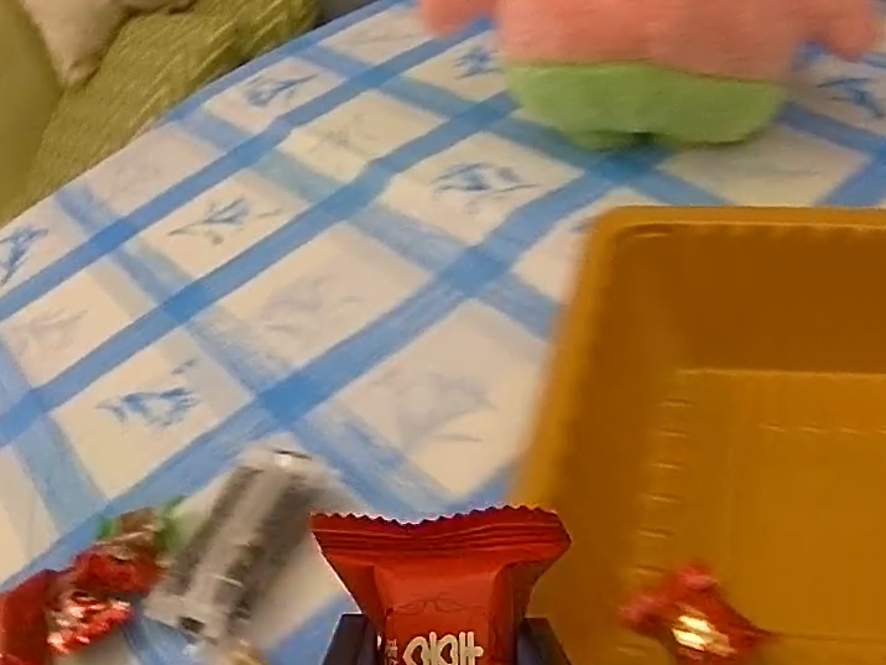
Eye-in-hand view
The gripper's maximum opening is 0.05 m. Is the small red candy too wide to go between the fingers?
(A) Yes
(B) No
B
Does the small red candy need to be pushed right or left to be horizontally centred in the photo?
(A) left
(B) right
A
